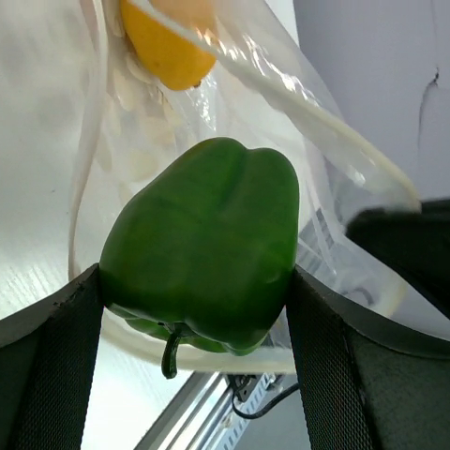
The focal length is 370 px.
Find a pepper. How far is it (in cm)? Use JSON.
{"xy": [207, 244], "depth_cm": 11.5}
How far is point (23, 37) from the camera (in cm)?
22.8
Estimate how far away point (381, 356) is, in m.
0.070
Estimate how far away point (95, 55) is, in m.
0.266
